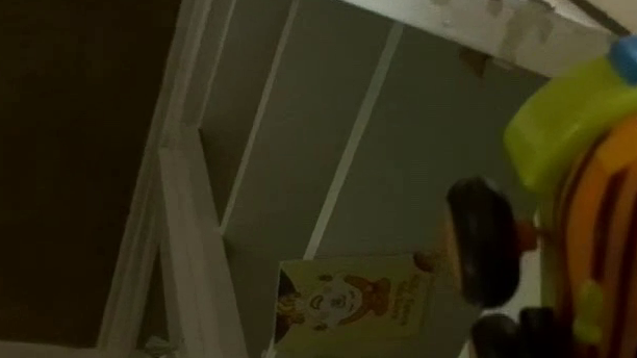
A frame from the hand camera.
Q: Which object has the greater depth, the spot at x=587, y=23 or the spot at x=331, y=121?
A: spot at x=331, y=121
Q: Which one is farther, camera-wise: the spot at x=175, y=136 or the spot at x=374, y=167?
A: spot at x=175, y=136
Q: I want the depth gap: how far behind the spot at x=571, y=199 is the spot at x=105, y=83, in cm? Digits only.
A: 115.1
Q: What's the 3D distance the spot at x=59, y=265 to the spot at x=587, y=23, in cm? Digits only.
A: 126.7
